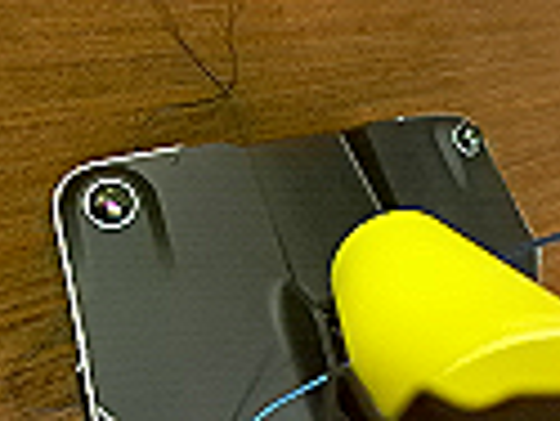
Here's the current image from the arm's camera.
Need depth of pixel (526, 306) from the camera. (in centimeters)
I'd estimate 13 cm.
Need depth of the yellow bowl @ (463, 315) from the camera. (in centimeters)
I'd estimate 13 cm.
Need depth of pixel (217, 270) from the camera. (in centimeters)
I'd estimate 46 cm.
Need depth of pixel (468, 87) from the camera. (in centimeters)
I'd estimate 104 cm.
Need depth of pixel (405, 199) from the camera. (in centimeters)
I'd estimate 58 cm.
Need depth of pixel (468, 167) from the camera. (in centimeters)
I'd estimate 65 cm.
